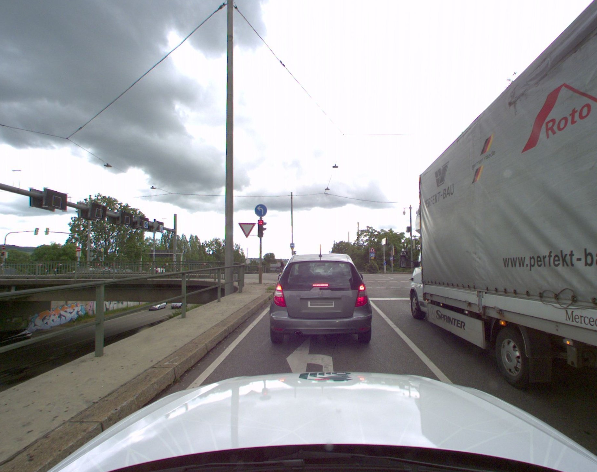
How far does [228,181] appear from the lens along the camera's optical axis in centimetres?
1220

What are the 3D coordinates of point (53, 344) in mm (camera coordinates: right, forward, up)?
(-23997, 32510, -10627)

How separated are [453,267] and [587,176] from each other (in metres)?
2.54

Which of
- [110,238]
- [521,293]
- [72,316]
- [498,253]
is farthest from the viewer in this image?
[110,238]

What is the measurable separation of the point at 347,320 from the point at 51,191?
2586 centimetres

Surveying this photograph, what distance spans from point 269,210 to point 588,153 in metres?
14.2

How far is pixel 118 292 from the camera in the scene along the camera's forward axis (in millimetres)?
19001

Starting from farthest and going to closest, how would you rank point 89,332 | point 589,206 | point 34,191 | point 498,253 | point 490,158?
point 89,332, point 34,191, point 490,158, point 498,253, point 589,206

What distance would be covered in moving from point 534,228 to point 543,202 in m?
0.26

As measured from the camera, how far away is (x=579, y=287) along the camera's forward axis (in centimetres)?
225

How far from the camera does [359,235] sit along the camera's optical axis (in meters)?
72.6

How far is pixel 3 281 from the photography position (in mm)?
17971

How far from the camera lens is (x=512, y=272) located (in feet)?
10.2

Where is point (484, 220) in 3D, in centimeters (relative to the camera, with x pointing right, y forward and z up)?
(227, 369, 18)

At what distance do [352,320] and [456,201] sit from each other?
7.83ft

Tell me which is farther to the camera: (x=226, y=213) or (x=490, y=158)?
(x=226, y=213)

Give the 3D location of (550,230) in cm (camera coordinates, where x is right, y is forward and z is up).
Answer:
(218, 257, 4)

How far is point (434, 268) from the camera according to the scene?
535cm

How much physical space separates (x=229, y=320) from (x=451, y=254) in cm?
442

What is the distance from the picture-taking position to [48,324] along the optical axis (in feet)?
135

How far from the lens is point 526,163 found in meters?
2.93

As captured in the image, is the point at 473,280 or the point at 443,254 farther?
the point at 443,254

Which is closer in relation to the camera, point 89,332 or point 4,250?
point 89,332
